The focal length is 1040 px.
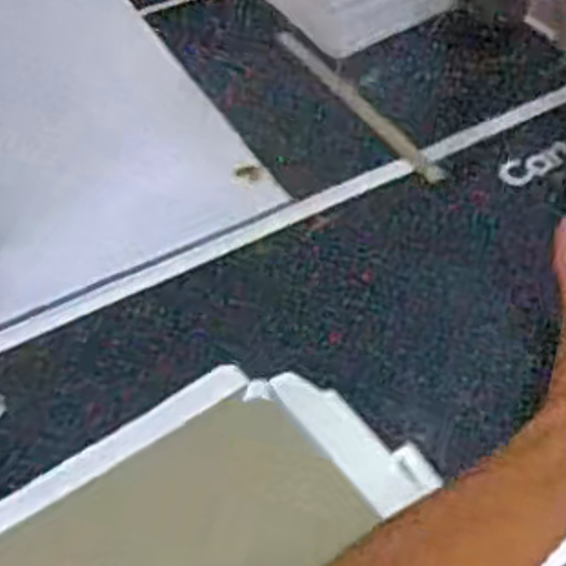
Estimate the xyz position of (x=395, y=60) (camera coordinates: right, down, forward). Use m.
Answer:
(0.089, -0.175, 0.809)

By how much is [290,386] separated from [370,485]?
0.264 feet

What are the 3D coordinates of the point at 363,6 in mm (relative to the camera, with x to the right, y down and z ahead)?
(62, -216, 797)

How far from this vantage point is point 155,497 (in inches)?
22.77

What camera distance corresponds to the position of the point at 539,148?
0.73 m

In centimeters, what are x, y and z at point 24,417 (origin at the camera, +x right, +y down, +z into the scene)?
(-14.7, 7.6, 62.2)

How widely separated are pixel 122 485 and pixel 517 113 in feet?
1.27

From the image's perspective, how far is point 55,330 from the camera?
25.22 inches

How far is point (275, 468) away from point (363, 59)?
1.212 ft

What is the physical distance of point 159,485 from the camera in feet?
1.91

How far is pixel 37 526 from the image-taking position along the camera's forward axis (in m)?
0.57

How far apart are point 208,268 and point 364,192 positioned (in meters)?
0.12

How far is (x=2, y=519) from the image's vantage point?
0.57 metres

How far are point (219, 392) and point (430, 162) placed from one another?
0.768 feet

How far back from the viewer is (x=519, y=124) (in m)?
0.74

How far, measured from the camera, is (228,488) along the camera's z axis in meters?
0.58

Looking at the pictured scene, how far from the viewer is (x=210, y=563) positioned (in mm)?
558
